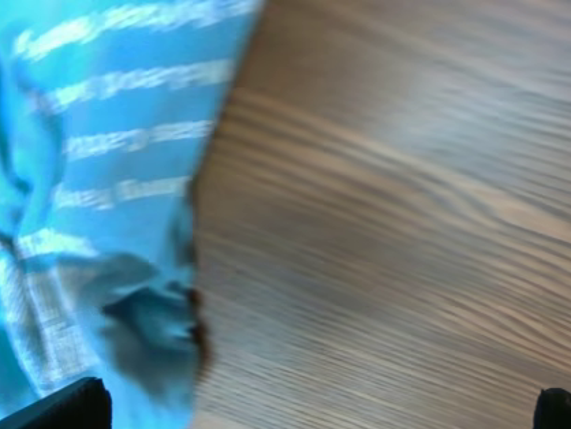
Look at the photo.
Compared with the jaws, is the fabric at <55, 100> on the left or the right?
Left
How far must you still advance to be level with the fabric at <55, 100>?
Approx. 101 millimeters
